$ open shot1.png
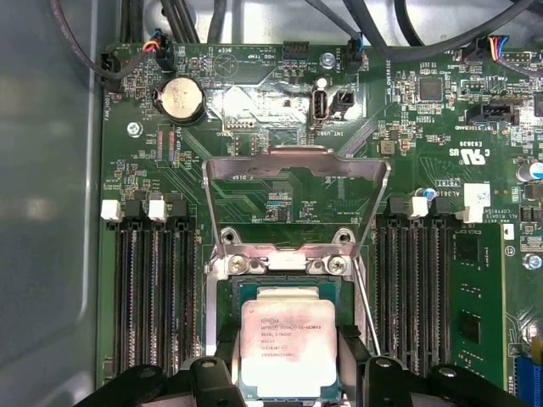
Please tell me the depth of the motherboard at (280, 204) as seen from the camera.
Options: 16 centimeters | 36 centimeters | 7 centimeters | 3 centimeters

16 centimeters

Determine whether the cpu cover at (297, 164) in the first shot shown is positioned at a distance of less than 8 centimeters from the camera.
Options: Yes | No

No

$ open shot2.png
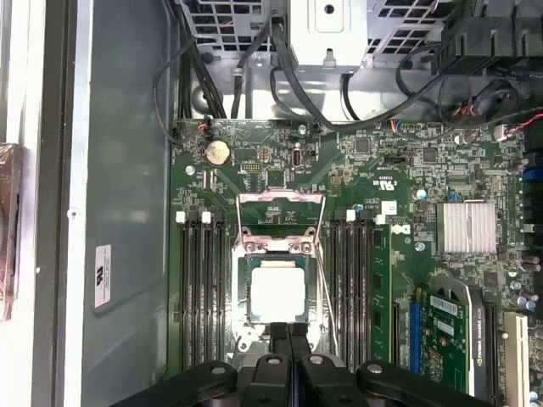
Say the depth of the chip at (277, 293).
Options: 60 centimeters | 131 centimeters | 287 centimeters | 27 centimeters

27 centimeters

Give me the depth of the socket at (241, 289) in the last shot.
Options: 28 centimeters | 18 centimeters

28 centimeters

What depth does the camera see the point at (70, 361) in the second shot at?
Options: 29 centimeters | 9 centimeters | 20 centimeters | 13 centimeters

13 centimeters

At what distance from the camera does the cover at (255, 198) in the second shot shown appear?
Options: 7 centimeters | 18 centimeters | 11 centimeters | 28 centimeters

28 centimeters

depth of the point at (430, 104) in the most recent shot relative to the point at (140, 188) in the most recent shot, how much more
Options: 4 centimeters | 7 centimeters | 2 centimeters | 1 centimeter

7 centimeters

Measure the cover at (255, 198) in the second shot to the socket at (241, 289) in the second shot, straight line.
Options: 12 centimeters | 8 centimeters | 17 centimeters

8 centimeters

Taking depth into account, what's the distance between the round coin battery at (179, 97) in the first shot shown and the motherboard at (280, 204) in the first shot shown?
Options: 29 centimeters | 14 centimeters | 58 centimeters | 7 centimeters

7 centimeters

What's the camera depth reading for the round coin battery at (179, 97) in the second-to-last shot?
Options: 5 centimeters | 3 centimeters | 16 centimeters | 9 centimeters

16 centimeters

